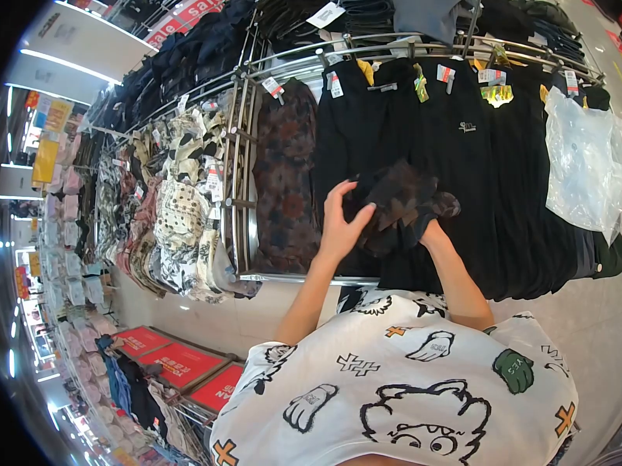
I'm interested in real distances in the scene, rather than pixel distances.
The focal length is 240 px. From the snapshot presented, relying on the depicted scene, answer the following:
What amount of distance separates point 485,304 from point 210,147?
902 mm

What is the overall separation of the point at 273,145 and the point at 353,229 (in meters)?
0.523

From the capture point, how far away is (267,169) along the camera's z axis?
806mm

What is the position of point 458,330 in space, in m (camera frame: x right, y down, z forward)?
(0.221, 0.153, 0.293)

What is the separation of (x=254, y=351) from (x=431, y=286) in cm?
42.9

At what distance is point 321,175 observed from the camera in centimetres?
73.5

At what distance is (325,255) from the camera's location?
0.421 meters

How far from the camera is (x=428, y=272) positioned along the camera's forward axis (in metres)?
0.530

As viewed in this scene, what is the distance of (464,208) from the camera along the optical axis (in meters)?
0.545

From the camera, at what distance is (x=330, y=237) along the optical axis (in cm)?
42.5

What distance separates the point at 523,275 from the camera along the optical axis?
1.378 ft

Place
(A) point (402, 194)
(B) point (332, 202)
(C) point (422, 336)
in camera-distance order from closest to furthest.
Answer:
1. (C) point (422, 336)
2. (A) point (402, 194)
3. (B) point (332, 202)

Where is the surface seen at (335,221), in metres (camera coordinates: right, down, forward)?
(0.044, -0.020, 0.425)

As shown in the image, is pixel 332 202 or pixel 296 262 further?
pixel 296 262

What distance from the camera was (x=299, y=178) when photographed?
0.764m

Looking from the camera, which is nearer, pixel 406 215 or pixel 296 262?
pixel 406 215

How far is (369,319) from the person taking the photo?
38.7 cm

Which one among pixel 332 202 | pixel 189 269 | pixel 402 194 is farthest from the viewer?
pixel 189 269

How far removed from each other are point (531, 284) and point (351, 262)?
52.8 centimetres

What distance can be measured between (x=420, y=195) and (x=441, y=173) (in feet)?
0.879

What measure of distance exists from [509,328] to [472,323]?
2.98 inches

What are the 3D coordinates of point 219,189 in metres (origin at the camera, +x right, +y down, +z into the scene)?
(-0.307, -0.141, 0.741)
